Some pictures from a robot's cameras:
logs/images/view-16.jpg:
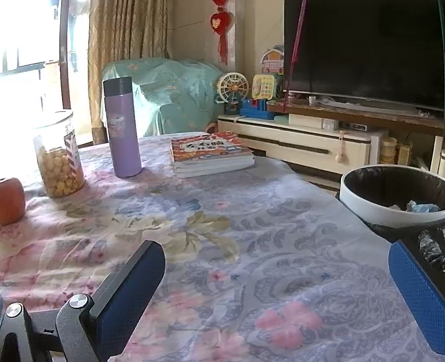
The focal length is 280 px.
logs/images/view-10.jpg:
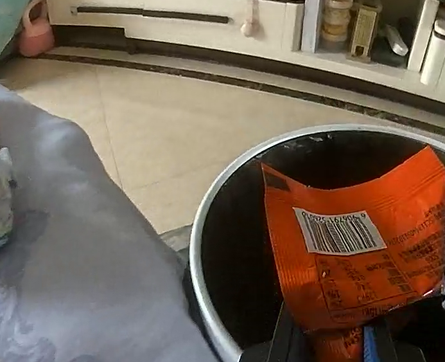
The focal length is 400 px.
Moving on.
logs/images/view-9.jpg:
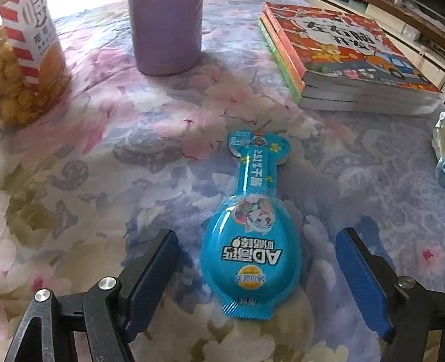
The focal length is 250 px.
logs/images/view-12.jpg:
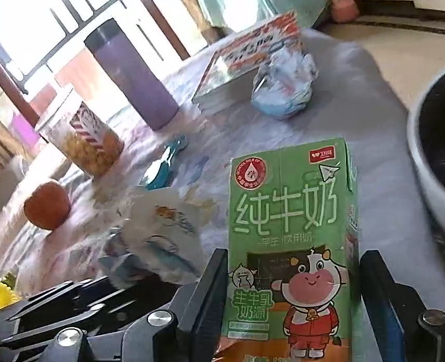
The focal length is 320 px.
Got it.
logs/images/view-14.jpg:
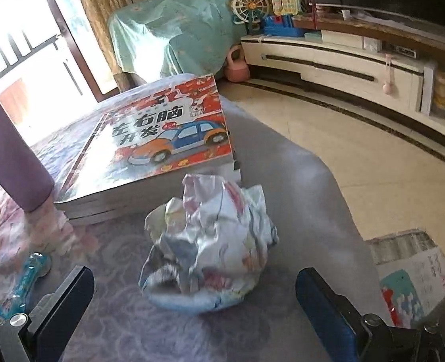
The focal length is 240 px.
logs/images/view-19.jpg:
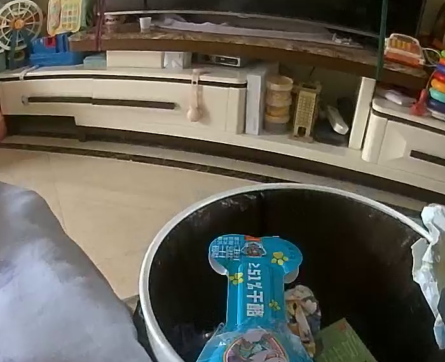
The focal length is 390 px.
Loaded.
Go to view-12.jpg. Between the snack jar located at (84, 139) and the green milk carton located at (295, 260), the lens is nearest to the green milk carton.
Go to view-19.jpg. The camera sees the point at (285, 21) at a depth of 1.28m.
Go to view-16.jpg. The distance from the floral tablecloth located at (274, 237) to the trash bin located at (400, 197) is 0.28m.
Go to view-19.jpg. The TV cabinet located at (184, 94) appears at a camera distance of 1.30m.
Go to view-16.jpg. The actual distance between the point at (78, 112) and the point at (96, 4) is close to 0.91m.
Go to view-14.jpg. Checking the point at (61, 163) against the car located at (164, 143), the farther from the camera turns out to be the point at (61, 163).
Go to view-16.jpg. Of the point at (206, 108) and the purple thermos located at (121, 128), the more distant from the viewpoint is the point at (206, 108).
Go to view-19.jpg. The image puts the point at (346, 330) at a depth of 0.29m.
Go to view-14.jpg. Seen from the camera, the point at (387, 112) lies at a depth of 0.88m.
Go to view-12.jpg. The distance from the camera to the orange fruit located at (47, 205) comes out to 0.48m.
